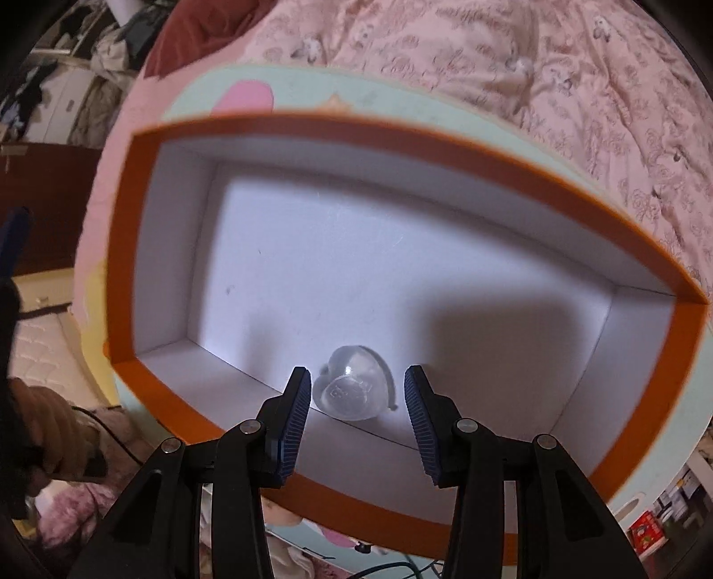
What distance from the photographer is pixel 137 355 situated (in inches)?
4.73

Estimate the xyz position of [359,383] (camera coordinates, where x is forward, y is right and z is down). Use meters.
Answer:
(0.130, 0.001, 0.040)

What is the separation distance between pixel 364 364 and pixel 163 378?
0.358ft

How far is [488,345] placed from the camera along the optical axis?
11.5 centimetres

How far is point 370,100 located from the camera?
0.113 m

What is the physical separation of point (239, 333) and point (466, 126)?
166mm

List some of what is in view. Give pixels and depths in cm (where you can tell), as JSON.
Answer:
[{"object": "clear heart-shaped case", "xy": [352, 393]}, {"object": "orange box", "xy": [526, 178], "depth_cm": 5.6}]

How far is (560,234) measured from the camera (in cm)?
7.8

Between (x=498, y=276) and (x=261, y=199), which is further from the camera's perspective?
(x=261, y=199)

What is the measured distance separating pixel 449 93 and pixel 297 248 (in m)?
0.187

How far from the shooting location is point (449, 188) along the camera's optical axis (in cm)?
8.7

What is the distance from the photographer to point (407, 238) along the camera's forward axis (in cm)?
11.7

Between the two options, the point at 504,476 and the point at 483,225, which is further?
the point at 483,225

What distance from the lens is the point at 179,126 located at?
77 millimetres

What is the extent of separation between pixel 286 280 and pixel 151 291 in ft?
0.264

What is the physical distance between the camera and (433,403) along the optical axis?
0.290ft

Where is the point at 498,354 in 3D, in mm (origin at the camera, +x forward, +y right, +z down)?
(114, 66, 24)

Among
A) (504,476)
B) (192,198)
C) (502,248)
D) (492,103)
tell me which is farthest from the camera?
(492,103)
